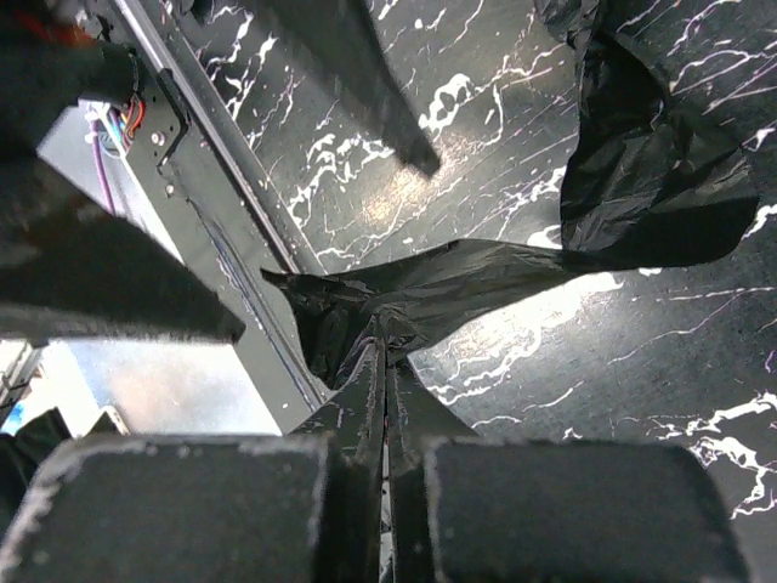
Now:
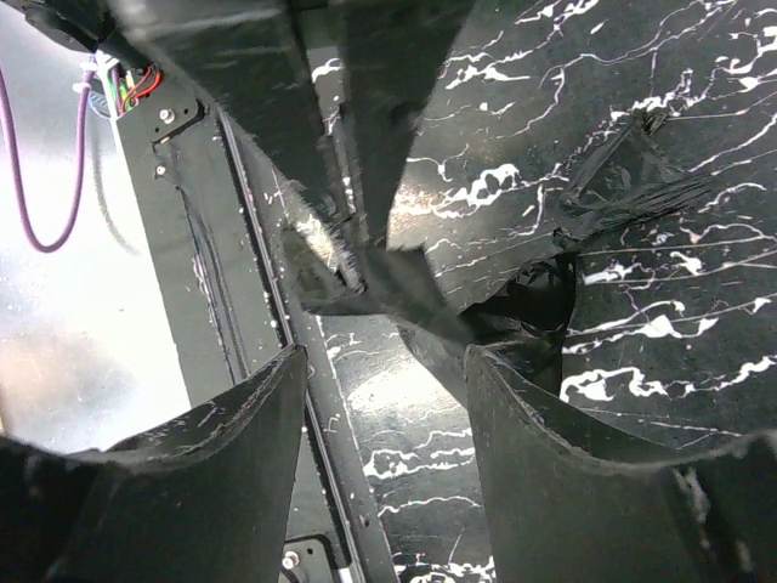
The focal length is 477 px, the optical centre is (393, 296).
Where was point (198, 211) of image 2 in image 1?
[209, 216]
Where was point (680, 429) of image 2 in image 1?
[703, 298]
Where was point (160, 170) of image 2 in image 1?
[170, 189]
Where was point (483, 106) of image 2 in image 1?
[418, 23]
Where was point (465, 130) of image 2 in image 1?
[408, 55]
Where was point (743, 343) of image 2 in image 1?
[753, 186]
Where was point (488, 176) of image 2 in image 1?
[442, 95]
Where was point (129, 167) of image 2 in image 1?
[146, 194]
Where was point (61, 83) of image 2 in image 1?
[77, 138]
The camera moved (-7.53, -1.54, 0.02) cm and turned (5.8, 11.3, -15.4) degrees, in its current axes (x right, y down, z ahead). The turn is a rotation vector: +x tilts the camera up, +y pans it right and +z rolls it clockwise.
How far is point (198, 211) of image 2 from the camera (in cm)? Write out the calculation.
Same point in image 1: (209, 216)
Lens distortion: small
Without the rotation = (209, 216) rotated by (-5.8, -11.3, 15.4) degrees = (121, 197)
Parallax in x = 121 - 198 = -77 px
Pixels from centre = 121 - 393 = -272 px
Depth = (focal length * move right - pixels from centre * move ahead) / parallax = (477 * (-7.53) - (-272) * 0.02) / (-77) = (-3591.81 - (-5.44)) / (-77) = -3586.37 / (-77) = 46.6 cm
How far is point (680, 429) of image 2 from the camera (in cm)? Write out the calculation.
Same point in image 1: (703, 298)
Lens distortion: small
Without the rotation = (703, 298) rotated by (-5.8, -11.3, 15.4) degrees = (571, 407)
Parallax in x = 571 - 680 = -109 px
Pixels from centre = 571 - 393 = 178 px
Depth = (focal length * move right - pixels from centre * move ahead) / parallax = (477 * (-7.53) - 178 * 0.02) / (-109) = (-3591.81 - 3.56) / (-109) = -3595.37 / (-109) = 33.0 cm
